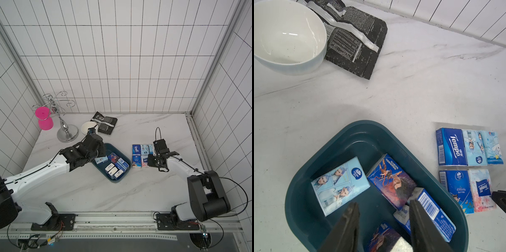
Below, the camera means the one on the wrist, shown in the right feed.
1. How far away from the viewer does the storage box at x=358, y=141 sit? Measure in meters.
0.259 meters
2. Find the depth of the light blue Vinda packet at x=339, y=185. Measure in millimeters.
207 millimeters
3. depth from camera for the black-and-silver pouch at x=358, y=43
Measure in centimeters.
29.9 centimeters
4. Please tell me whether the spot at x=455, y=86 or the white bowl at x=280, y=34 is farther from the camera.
the spot at x=455, y=86
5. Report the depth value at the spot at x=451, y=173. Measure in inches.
10.7 inches
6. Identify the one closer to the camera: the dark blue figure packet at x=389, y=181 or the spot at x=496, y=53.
the dark blue figure packet at x=389, y=181
